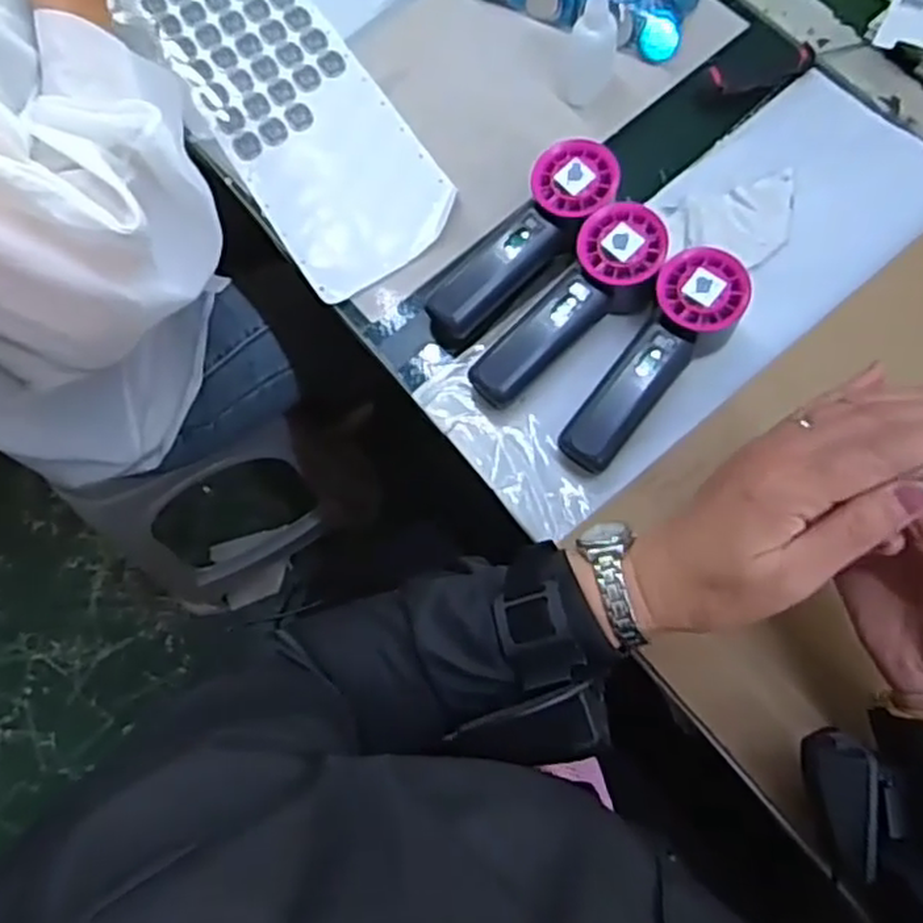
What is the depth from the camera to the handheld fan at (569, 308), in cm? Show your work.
Edges: (653, 210), (499, 408)
Actual size parallel to the image plane ~ 16.6 cm
Size in pixels = sqrt((653 - 499)**2 + (408 - 210)**2) = 251 px
Focal length ~ 800 px
Depth = focal length * actual size / size in pixels = 800 * 16.6 / 251 = 52.9 cm
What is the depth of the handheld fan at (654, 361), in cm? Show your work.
Edges: (728, 253), (587, 472)
Actual size parallel to the image plane ~ 16.6 cm
Size in pixels = sqrt((728 - 587)**2 + (472 - 253)**2) = 260 px
Depth = focal length * actual size / size in pixels = 800 * 16.6 / 260 = 51.1 cm
